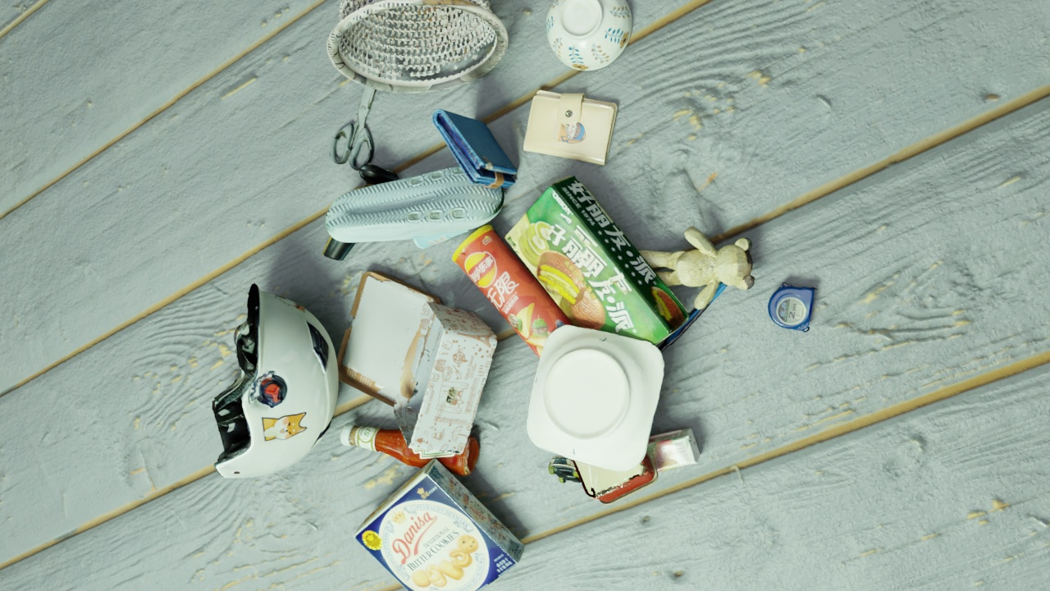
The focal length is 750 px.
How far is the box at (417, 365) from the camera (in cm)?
106.2
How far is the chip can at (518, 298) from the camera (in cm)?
101.9
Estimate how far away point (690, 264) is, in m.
0.924
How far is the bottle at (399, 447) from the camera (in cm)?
109.4
